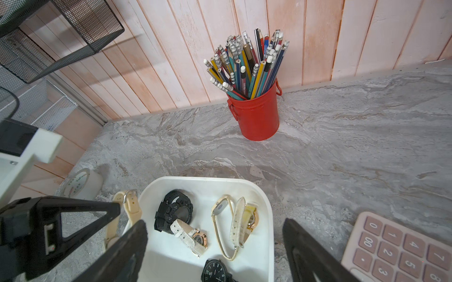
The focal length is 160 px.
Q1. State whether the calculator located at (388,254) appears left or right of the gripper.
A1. Right

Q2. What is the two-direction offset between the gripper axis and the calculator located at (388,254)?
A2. Right: 20.1cm, down: 10.8cm

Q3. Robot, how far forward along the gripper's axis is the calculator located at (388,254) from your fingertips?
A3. Around 4.9cm

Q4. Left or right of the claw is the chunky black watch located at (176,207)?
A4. Left

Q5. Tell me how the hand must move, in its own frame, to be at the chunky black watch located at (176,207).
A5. Left: 7.5cm, down: 14.4cm, forward: 14.3cm

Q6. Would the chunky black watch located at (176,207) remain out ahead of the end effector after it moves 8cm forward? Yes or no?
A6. Yes

